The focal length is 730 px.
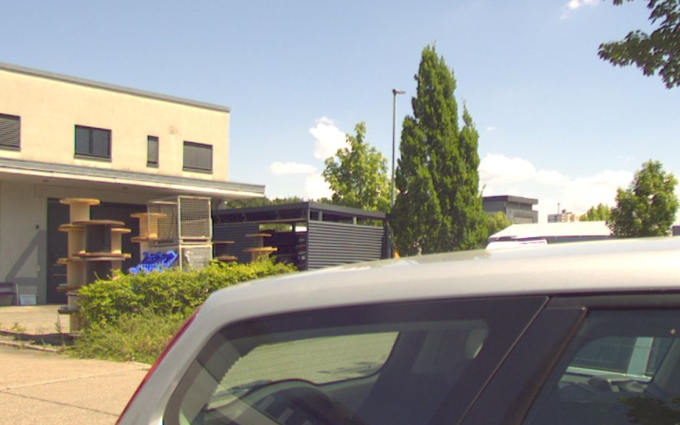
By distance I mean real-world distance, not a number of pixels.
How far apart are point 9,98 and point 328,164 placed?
1421cm

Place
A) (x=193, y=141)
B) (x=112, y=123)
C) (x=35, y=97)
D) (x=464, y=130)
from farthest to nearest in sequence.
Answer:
(x=193, y=141)
(x=112, y=123)
(x=35, y=97)
(x=464, y=130)

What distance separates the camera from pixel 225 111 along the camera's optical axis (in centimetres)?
3552

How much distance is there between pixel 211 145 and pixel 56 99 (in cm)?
755

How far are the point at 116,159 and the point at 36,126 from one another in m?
3.56

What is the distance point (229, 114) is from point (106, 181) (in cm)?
937

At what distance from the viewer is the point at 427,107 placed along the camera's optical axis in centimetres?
2754

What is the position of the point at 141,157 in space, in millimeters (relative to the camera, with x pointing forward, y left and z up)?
(32296, 8707, 2305)

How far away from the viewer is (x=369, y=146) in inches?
1400

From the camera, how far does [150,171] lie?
107 feet

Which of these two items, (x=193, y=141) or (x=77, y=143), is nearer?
(x=77, y=143)

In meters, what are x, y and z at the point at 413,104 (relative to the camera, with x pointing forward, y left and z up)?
(28.14, -2.79, 3.92)

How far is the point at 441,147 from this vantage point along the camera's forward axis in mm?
26981

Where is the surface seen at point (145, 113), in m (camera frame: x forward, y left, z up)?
(32.60, 8.60, 4.22)

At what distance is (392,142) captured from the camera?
99.2 ft

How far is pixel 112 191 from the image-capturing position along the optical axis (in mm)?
30660

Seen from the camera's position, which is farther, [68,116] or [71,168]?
[68,116]

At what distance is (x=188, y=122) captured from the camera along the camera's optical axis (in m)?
34.2

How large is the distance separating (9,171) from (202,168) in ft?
34.4

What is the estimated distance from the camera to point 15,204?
28429mm

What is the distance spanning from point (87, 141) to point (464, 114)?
1548 cm

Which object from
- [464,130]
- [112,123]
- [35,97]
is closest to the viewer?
[464,130]

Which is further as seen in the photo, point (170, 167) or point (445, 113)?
point (170, 167)
